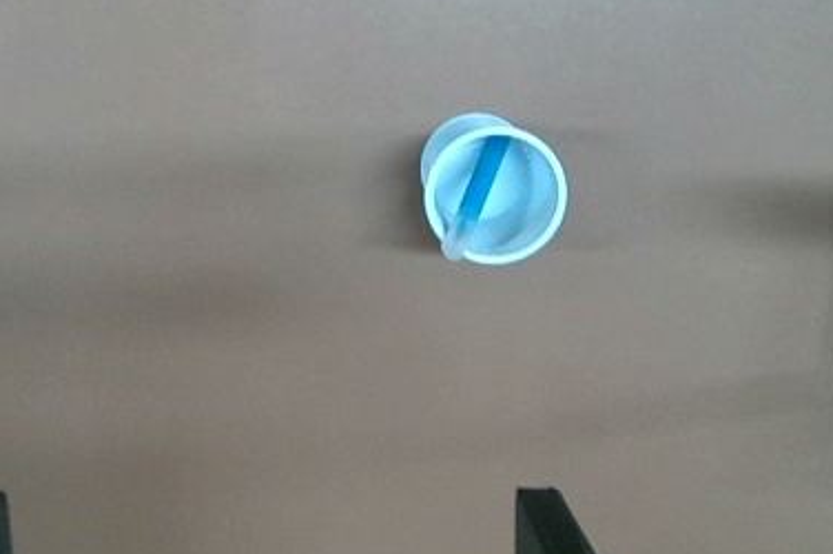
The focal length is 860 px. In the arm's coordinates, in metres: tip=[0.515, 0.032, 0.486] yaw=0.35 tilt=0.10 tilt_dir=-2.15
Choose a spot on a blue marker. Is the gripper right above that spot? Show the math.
Blue marker: at (459, 231)
Where the gripper would land: (351, 157)
Offset right in the picture ~ 0.075 m
Offset up in the picture ~ -0.042 m
Picture right, in the arm's axes = (cos(yaw), sin(yaw)) = (cos(0.35), sin(0.35)) = (0.939, 0.343)
Picture up, in the arm's axes = (-sin(yaw), cos(yaw)) = (-0.343, 0.939)
Move = offset right * picture right + offset up * picture up = 0.075 * (0.939, 0.343) + (-0.042) * (-0.343, 0.939) = (0.085, -0.014) m
Goal = tip + move = (0.515, 0.032) + (0.085, -0.014) = (0.600, 0.018) m
Distance to move = sqrt(0.085**2 + (-0.014)**2) = 0.086 m
Lined up (within 0.02 m)? 0.086 >= 0.02, so no
